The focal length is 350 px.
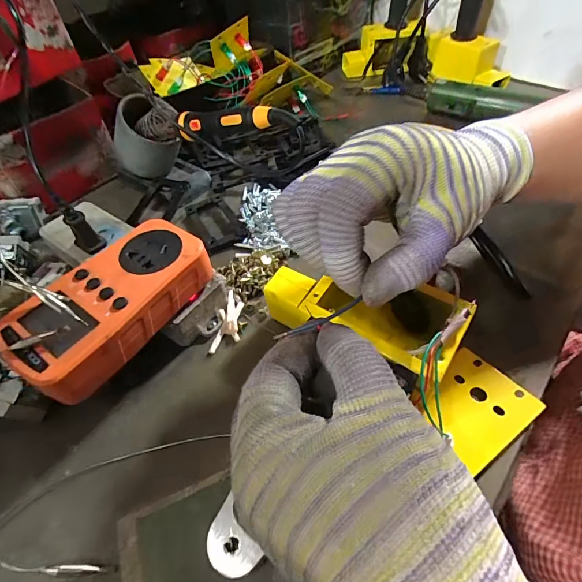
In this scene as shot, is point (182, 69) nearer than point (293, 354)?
No

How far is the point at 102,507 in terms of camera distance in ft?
0.667

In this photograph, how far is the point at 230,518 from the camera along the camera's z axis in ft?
0.612

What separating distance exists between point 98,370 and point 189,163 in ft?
0.923

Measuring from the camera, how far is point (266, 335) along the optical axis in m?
0.274

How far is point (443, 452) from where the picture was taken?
0.387 feet

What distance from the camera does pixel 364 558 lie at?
102 mm

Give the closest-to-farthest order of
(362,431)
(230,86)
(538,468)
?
1. (362,431)
2. (538,468)
3. (230,86)

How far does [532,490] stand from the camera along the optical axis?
200 mm

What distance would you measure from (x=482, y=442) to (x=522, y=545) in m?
0.050

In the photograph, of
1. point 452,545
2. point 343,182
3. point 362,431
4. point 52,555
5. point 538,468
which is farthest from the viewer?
point 538,468

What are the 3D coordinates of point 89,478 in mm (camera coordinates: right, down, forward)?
(-121, 113, 213)

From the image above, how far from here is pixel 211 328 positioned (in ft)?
0.895

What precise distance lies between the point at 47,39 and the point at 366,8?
505mm

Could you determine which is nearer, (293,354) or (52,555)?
(293,354)

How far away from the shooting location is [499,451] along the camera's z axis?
0.673ft

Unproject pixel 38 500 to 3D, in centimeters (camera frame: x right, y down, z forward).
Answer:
(-14.6, 12.2, 20.5)

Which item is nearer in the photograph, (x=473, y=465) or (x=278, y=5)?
(x=473, y=465)

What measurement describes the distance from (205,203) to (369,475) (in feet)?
1.062

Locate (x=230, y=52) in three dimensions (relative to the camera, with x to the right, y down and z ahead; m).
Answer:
(-0.075, -0.297, 0.441)

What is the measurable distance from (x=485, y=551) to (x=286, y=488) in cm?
5.9

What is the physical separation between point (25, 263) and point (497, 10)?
0.681 metres

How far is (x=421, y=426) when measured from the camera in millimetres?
123
